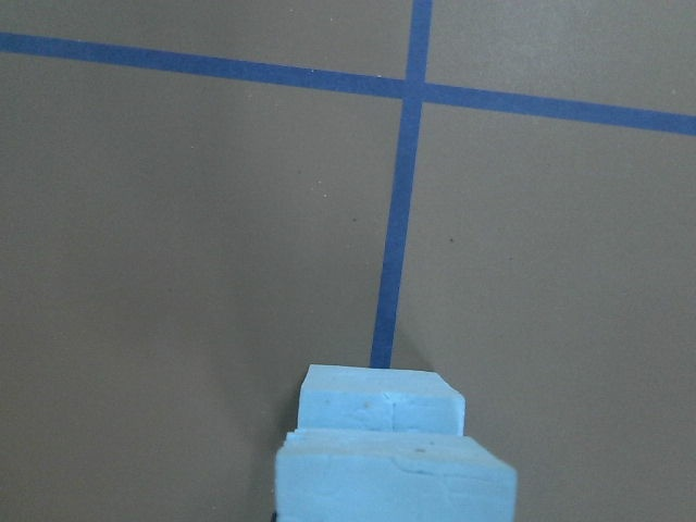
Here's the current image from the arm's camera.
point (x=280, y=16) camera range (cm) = 25.6
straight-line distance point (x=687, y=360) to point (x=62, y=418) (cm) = 30.7
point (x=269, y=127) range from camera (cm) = 25.3
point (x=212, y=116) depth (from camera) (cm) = 25.3
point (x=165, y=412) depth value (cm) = 24.5
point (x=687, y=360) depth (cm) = 24.8
